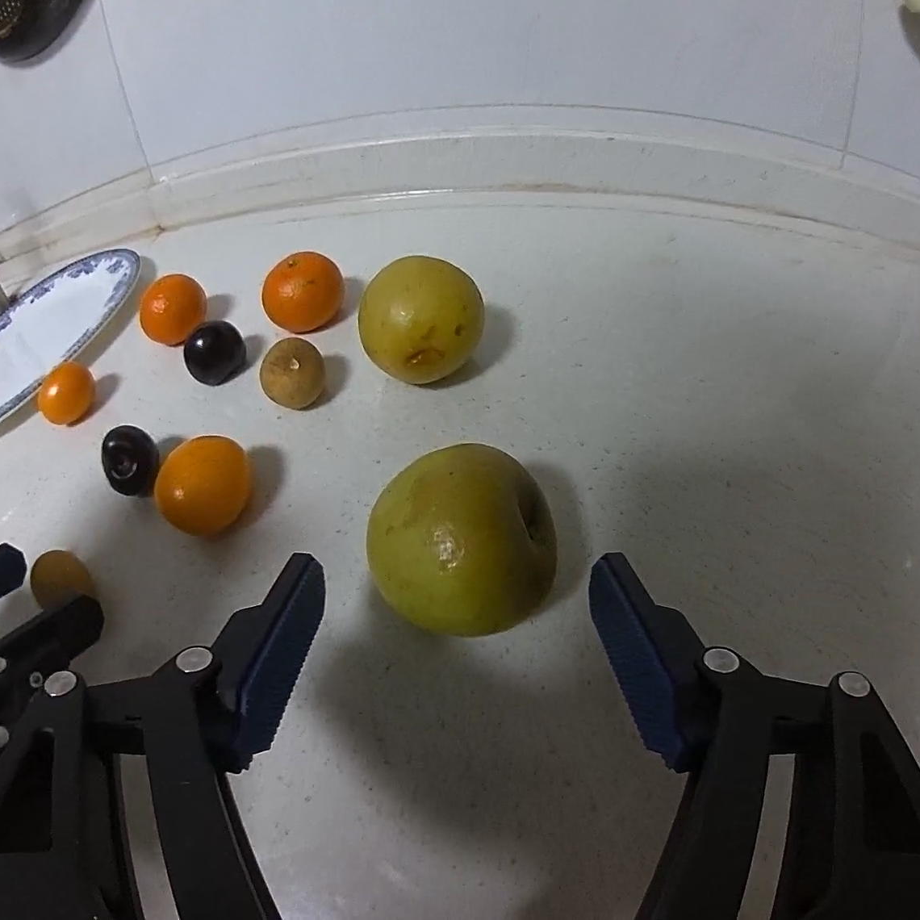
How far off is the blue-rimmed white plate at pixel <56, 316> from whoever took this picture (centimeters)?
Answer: 29.9 centimeters
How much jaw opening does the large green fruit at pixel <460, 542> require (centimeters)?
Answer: 4.6 centimeters
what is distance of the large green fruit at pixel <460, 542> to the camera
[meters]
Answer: 0.104 meters
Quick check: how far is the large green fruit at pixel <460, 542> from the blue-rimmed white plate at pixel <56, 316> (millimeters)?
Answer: 394 millimeters
